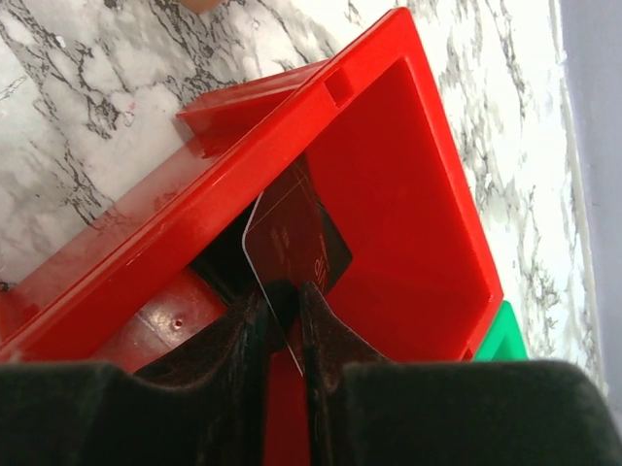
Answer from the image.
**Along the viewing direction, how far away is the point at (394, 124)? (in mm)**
131 millimetres

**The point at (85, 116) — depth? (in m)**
0.133 metres

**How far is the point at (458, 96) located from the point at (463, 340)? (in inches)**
6.9 inches

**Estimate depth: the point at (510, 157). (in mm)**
329 millimetres

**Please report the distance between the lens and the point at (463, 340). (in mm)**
156 millimetres

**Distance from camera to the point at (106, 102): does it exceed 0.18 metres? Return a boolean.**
false

